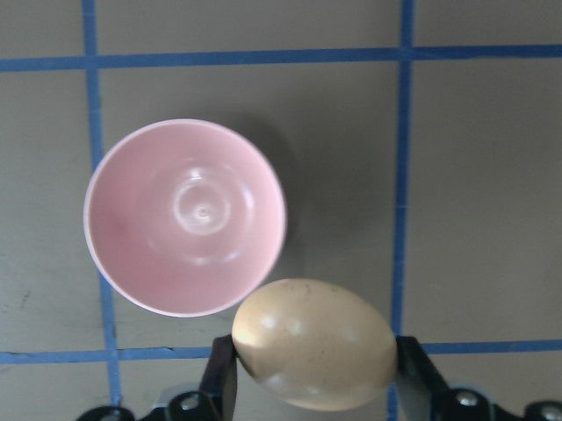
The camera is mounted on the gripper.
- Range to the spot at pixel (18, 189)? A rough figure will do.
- ~12 inches
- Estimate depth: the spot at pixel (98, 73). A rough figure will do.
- ~12 inches
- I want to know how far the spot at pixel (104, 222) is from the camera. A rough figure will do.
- ~10 inches
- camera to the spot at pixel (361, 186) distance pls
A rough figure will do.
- ~12 inches
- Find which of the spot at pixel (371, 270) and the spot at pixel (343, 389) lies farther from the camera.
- the spot at pixel (371, 270)
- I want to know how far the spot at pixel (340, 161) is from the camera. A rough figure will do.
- ~12 inches
